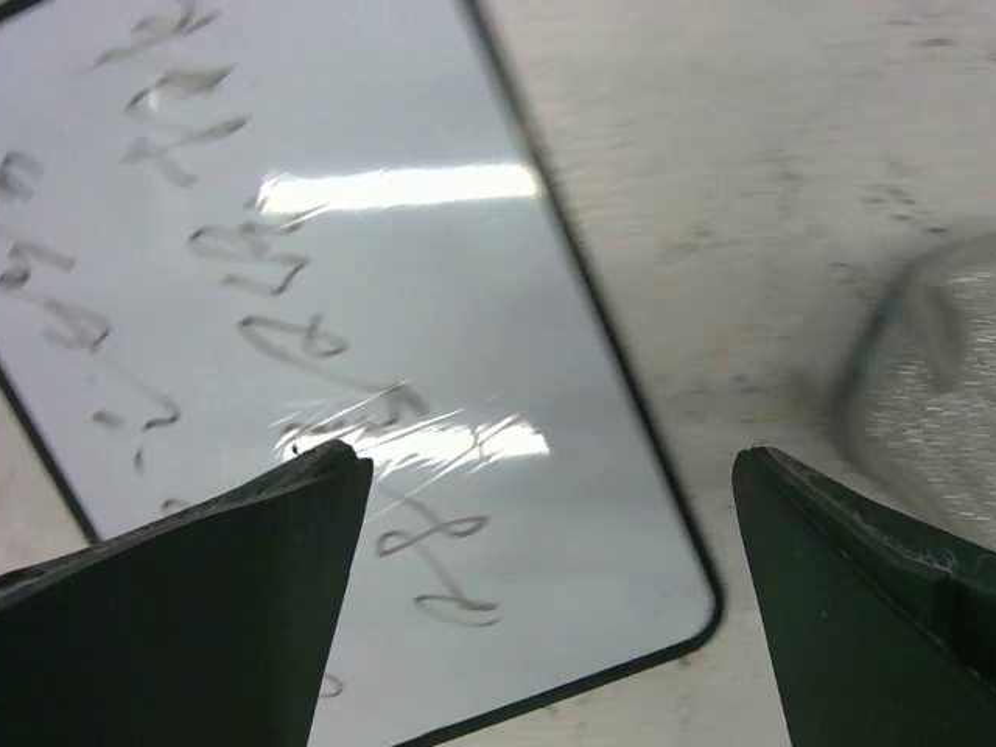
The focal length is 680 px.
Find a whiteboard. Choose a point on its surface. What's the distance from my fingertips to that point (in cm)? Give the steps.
Where the fingertips would meet: pixel (547, 455), depth ≈ 14.9 cm
Whiteboard: pixel (296, 313), depth ≈ 23.8 cm
Forward = object depth - fingertip depth = 23.8 - 14.9 = 8.9 cm
Right of the fingertips ≈ -9.1 cm
Down from the fingertips ≈ -3.9 cm
Total distance = sqrt(forward^2 + right^2 + down^2) = sqrt(8.9^2 + (-9.1)^2 + (-3.9)^2) = 13.3 cm
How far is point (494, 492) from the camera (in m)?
0.25
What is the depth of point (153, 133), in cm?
22.9
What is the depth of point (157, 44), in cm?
22.4
